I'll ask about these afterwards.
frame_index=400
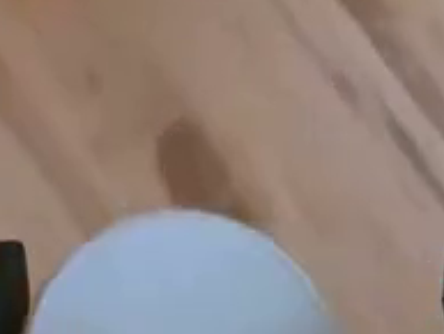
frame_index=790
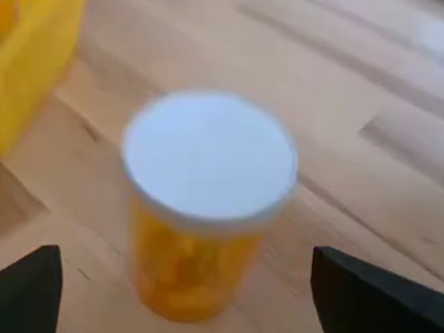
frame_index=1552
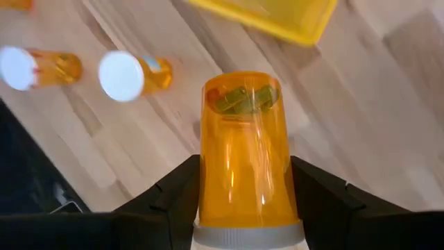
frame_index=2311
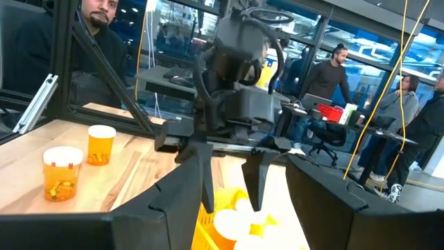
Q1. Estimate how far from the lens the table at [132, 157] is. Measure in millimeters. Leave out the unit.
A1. 481

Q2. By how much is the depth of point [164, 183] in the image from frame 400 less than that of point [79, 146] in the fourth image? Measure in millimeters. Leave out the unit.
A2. 285

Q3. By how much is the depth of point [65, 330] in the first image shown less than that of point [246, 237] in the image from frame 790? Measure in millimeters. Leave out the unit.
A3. 33

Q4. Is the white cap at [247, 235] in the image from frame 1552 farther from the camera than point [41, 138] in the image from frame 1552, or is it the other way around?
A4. point [41, 138] in the image from frame 1552

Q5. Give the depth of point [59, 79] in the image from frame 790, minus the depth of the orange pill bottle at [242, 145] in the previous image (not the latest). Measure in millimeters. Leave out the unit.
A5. 134

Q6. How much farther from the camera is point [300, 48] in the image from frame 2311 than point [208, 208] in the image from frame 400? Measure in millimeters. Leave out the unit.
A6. 3285

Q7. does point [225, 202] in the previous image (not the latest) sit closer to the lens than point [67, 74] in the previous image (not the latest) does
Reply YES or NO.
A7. YES.

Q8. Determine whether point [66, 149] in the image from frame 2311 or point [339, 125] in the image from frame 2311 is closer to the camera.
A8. point [66, 149] in the image from frame 2311

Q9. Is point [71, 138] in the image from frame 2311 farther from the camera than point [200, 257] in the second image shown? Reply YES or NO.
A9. YES.

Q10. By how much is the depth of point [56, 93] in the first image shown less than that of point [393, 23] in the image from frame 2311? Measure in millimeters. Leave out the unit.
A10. 3135

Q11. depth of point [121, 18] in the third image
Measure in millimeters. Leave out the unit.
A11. 260

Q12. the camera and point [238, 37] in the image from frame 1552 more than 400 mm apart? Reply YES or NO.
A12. NO.

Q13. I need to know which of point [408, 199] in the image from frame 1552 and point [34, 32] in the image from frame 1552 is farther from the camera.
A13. point [34, 32] in the image from frame 1552

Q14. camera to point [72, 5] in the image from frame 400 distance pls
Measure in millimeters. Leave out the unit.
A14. 185

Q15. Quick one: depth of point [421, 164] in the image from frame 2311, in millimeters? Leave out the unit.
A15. 3640

